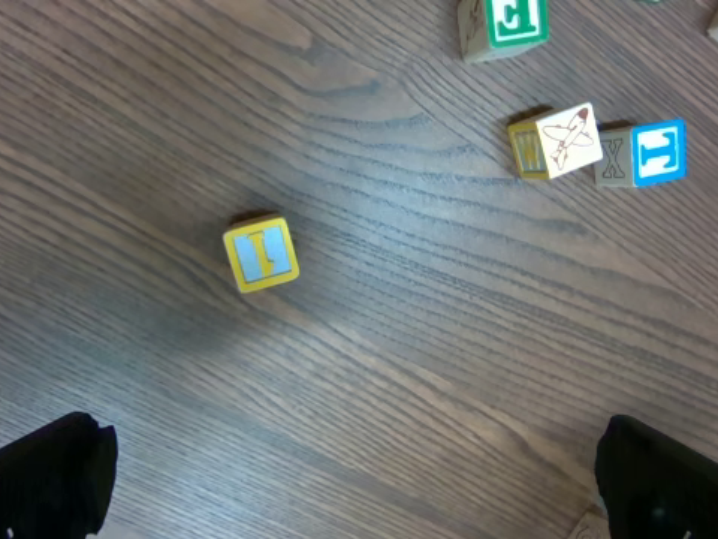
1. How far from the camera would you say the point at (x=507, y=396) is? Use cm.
29.8
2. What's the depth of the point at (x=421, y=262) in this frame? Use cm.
27.2
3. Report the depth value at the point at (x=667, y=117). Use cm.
28.5
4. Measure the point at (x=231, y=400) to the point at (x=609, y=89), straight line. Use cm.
27.2
